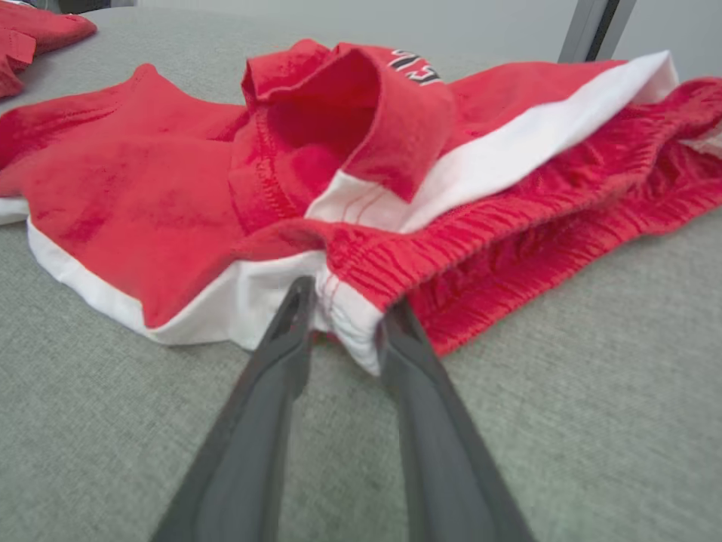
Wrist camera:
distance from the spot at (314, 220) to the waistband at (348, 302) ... 0.025 meters
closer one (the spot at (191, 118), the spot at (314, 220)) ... The spot at (314, 220)
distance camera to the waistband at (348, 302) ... 0.090 meters
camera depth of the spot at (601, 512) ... 0.093 meters
